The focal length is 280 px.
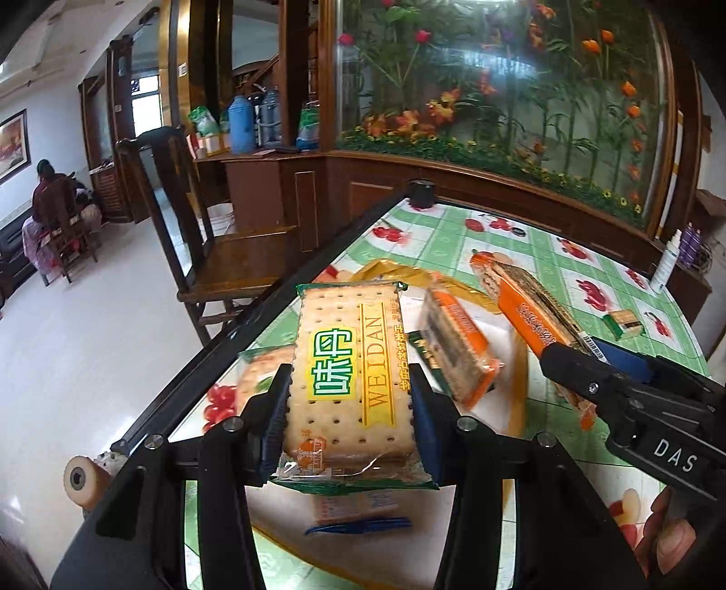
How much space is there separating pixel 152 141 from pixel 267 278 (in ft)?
1.908

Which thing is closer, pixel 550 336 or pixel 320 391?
pixel 320 391

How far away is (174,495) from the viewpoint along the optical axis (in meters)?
0.050

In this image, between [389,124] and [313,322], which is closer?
[313,322]

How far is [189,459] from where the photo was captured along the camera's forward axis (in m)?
0.062

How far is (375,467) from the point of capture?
0.271 feet

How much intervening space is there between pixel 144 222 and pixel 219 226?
1.970 metres

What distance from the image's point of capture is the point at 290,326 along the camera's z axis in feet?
0.935

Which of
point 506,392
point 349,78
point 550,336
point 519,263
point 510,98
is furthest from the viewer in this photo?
point 349,78

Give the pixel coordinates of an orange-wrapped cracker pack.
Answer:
[457, 348]

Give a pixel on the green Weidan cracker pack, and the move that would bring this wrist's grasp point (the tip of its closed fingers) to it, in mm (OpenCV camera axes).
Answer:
(350, 362), offset (1, -10, -23)

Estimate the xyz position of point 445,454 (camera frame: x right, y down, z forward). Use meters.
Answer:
(0.027, 0.044, 0.067)

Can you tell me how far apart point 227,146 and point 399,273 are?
1.735 meters

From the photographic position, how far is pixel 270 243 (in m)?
1.034

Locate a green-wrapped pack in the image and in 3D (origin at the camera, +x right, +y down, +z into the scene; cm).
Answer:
[260, 374], at (-5.8, 5.0, 17.3)

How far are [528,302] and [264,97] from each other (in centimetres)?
175.1

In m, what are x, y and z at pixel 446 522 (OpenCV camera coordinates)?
(0.068, 0.155, 0.138)

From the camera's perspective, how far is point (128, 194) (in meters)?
2.400

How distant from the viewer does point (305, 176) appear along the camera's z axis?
4.416 feet

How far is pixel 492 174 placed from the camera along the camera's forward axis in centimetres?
106.2
